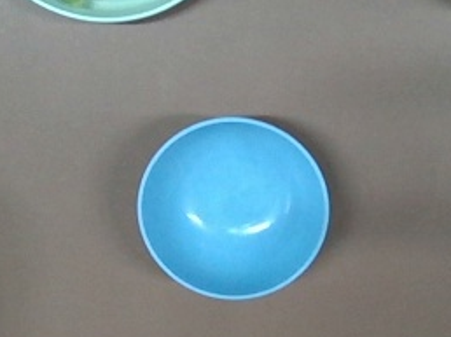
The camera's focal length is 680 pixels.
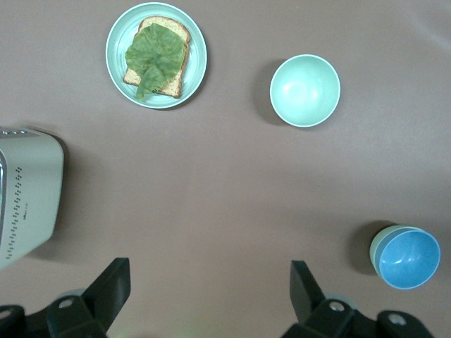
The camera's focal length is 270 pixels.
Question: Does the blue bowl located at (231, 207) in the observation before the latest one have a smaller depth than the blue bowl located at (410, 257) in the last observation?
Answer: Yes.

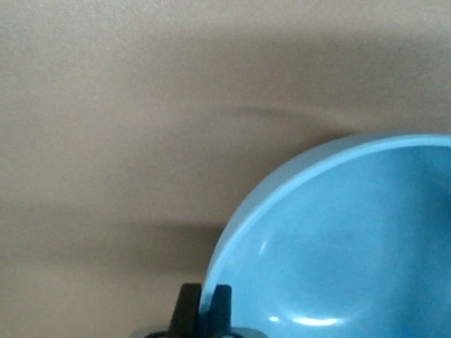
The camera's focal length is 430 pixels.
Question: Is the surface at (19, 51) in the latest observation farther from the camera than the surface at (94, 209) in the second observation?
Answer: No.

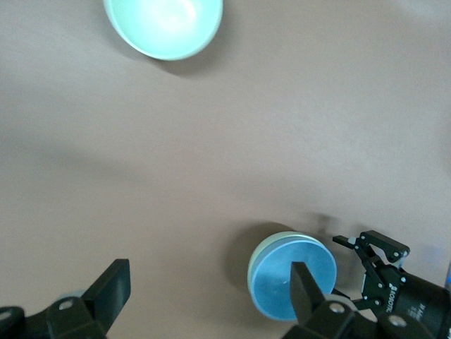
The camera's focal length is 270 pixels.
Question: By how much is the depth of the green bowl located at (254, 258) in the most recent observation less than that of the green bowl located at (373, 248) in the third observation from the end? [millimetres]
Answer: 180 millimetres.

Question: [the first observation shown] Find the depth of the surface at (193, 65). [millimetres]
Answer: 512 millimetres.

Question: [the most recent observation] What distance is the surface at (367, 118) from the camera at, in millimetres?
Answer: 436 millimetres.

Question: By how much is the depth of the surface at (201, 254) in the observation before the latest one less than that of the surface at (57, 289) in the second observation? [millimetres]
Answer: 422 millimetres.

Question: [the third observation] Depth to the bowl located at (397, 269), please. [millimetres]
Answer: 194 millimetres.

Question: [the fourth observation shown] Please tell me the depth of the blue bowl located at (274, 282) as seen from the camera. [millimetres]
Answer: 439 millimetres.

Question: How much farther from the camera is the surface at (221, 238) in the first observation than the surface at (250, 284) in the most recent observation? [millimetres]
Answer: 131 millimetres.

